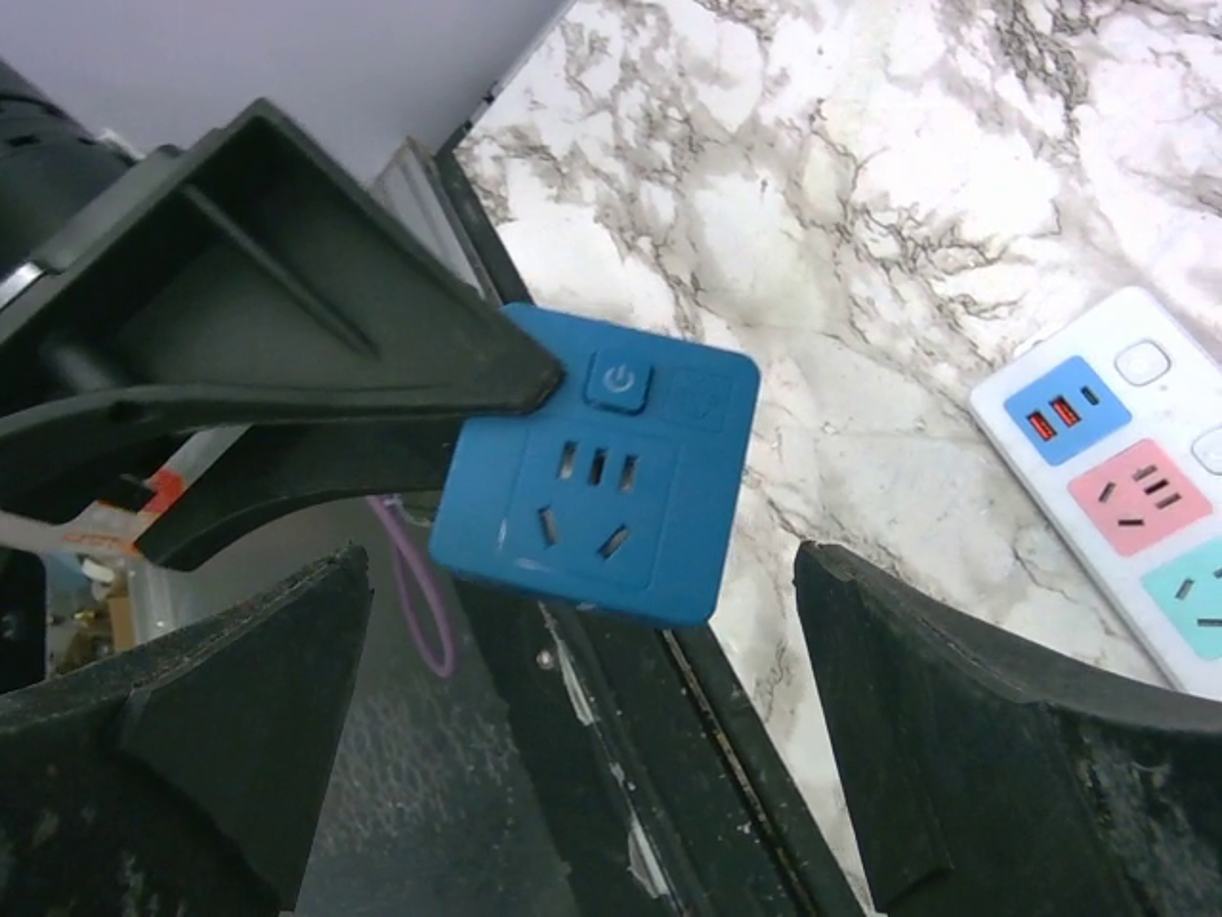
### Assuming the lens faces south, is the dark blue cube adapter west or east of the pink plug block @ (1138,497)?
east

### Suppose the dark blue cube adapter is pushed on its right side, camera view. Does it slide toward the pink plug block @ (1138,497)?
no

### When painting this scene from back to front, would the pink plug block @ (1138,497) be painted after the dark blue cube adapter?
no

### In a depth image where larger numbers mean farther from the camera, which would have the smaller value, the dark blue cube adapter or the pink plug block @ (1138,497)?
the dark blue cube adapter

